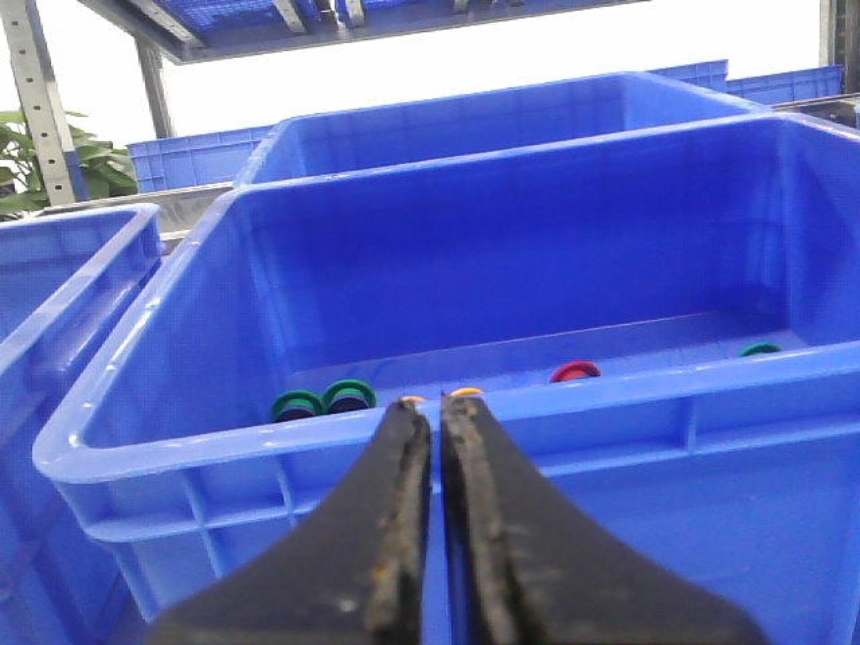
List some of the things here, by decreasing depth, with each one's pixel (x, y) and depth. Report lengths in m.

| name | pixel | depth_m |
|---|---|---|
| blue plastic bin | [825, 81] | 1.863 |
| blue plastic bin | [712, 74] | 1.523 |
| blue plastic bin | [161, 164] | 1.499 |
| blue plastic bin | [382, 136] | 0.801 |
| blue plastic bin | [659, 276] | 0.538 |
| blue plastic bin | [89, 565] | 0.322 |

